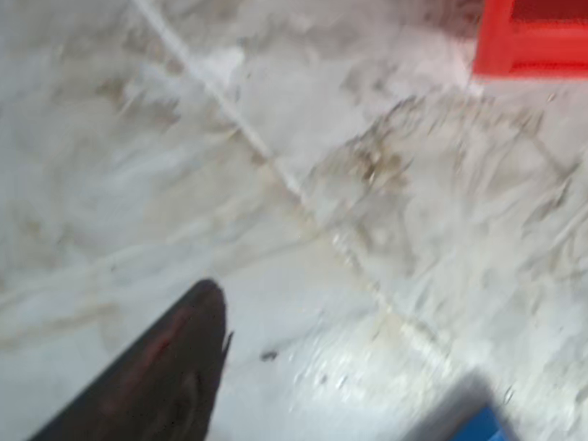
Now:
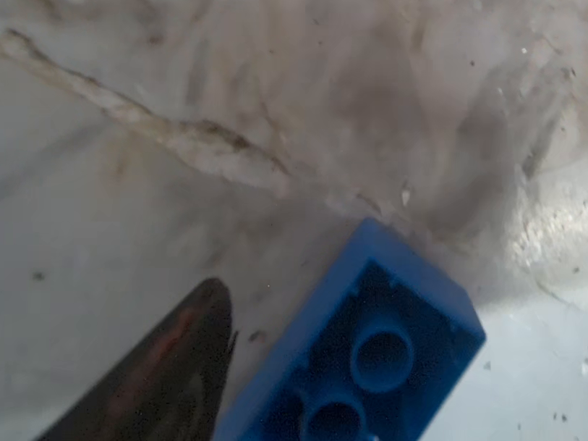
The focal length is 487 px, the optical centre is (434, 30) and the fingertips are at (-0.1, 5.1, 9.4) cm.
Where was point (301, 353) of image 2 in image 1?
out of view
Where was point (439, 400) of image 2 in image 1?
out of view
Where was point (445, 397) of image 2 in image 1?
out of view
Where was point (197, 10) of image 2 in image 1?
[432, 263]
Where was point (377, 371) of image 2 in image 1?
out of view
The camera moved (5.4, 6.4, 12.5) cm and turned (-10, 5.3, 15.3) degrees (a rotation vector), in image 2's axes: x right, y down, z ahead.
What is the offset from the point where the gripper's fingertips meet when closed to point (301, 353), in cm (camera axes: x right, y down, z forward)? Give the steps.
Same point in image 1: out of view, so can't triangulate
Depth by eye ≈ 9.7 cm
Right of the camera ≈ -2.6 cm
Down from the camera ≈ 6.0 cm
From the fingertips = (right, down, depth) - fingertips = (-2.6, 6.0, 9.7) - (-0.1, 5.1, 9.4) = (-2.5, 0.9, 0.3) cm
If I closed now, would that point be between the fingertips? maybe
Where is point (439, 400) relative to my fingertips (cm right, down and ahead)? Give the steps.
Same point in image 1: out of view, so can't triangulate
Depth by eye ≈ 10.2 cm
Right of the camera ≈ 0.1 cm
Down from the camera ≈ 7.2 cm
From the fingertips = (right, down, depth) - fingertips = (0.1, 7.2, 10.2) - (-0.1, 5.1, 9.4) = (0.2, 2.1, 0.8) cm
If I closed now, would that point be between the fingertips? no
